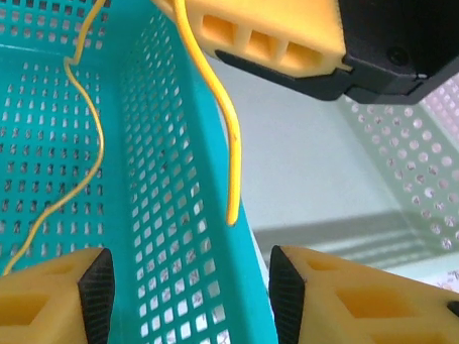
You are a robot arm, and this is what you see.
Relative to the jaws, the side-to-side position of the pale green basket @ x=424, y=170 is twenty-three centimetres to the right.
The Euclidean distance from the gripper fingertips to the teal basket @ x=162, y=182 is fifteen centimetres.
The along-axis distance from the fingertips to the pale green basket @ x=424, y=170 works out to twenty-four centimetres.
